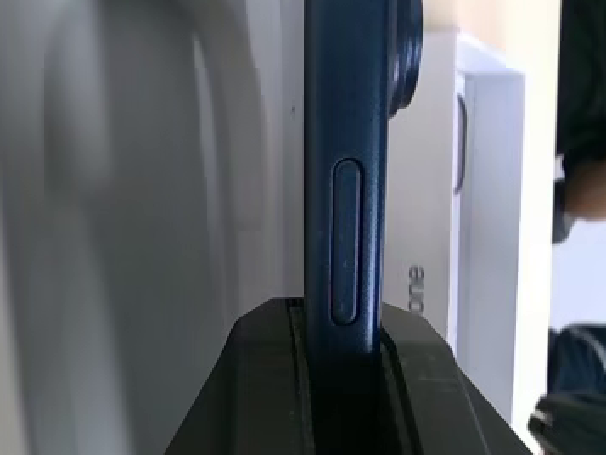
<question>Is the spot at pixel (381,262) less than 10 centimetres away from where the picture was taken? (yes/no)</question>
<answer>yes</answer>
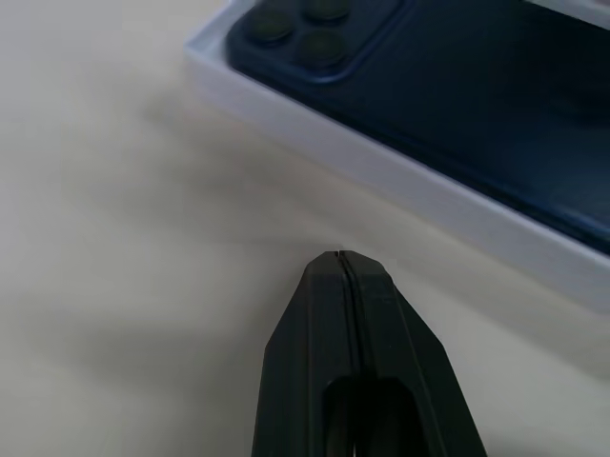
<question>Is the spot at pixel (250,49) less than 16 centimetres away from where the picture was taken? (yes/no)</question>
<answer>yes</answer>
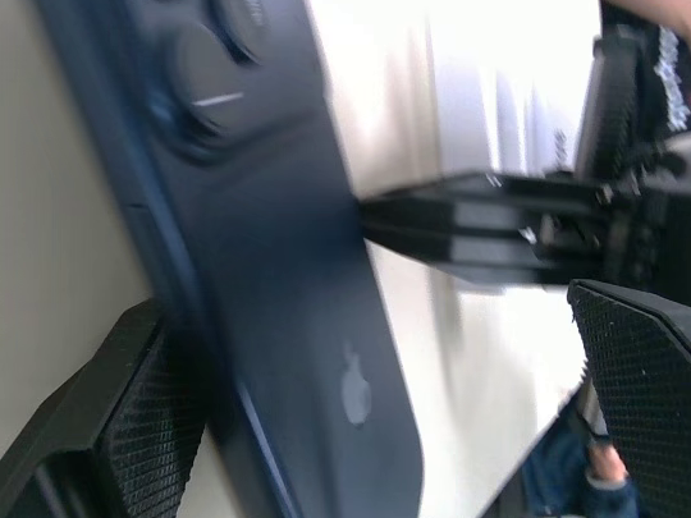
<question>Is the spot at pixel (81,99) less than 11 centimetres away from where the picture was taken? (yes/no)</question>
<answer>yes</answer>
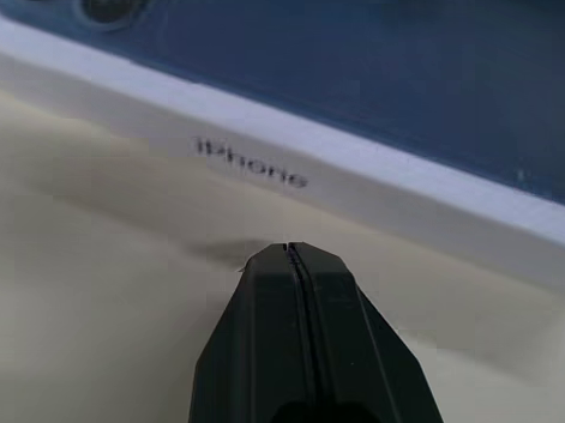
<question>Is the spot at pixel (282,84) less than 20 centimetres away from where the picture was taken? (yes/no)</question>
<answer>yes</answer>
